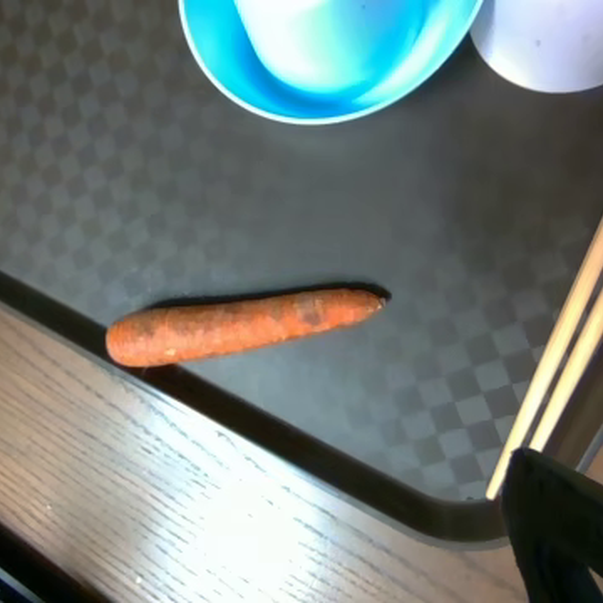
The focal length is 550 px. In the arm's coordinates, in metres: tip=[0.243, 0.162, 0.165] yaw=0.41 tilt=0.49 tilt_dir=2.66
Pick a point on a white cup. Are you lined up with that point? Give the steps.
White cup: at (329, 42)
Spot straight below the gripper: (344, 356)
Gap right in the image ≈ -0.001 m
Gap up in the image ≈ 0.124 m
Image right, in the arm's axes = (cos(yaw), sin(yaw)) = (cos(0.41), sin(0.41)) = (0.917, 0.399)
Image up, in the arm's axes = (-sin(yaw), cos(yaw)) = (-0.399, 0.917)
Move = gap right × image right + gap up × image up = -0.001 × (0.917, 0.399) + 0.124 × (-0.399, 0.917) = (-0.050, 0.113) m
Goal = tip + move = (0.243, 0.162) + (-0.050, 0.113) = (0.193, 0.275) m
Distance to move = √((-0.050)² + 0.113²) = 0.124 m
Lined up (within 0.02 m)? 0.124 ≥ 0.02, so no
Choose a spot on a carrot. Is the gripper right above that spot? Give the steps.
Carrot: at (161, 335)
Spot straight below the gripper: (344, 356)
Gap right in the image ≈ -0.083 m
Gap up in the image ≈ 0.009 m
Image right, in the arm's axes = (cos(yaw), sin(yaw)) = (cos(0.41), sin(0.41)) = (0.917, 0.399)
Image up, in the arm's axes = (-sin(yaw), cos(yaw)) = (-0.399, 0.917)
Move = gap right × image right + gap up × image up = -0.083 × (0.917, 0.399) + 0.009 × (-0.399, 0.917) = (-0.080, -0.025) m
Goal = tip + move = (0.243, 0.162) + (-0.080, -0.025) = (0.163, 0.137) m
Distance to move = √((-0.080)² + (-0.025)²) = 0.084 m
Lined up (within 0.02 m)? 0.084 ≥ 0.02, so no
